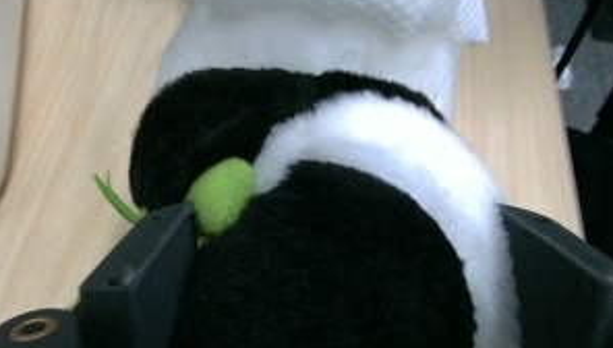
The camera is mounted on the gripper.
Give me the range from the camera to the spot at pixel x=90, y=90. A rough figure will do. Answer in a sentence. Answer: From the viewpoint of this photo, the spot at pixel x=90, y=90 is 273 mm away.
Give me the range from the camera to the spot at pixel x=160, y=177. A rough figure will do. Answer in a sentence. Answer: From the viewpoint of this photo, the spot at pixel x=160, y=177 is 120 mm away.
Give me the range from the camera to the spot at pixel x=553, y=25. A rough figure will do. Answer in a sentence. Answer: From the viewpoint of this photo, the spot at pixel x=553, y=25 is 1261 mm away.
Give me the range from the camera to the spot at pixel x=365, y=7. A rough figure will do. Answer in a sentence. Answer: From the viewpoint of this photo, the spot at pixel x=365, y=7 is 144 mm away.
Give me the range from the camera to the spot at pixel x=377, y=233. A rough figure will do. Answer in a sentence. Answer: From the viewpoint of this photo, the spot at pixel x=377, y=233 is 84 mm away.
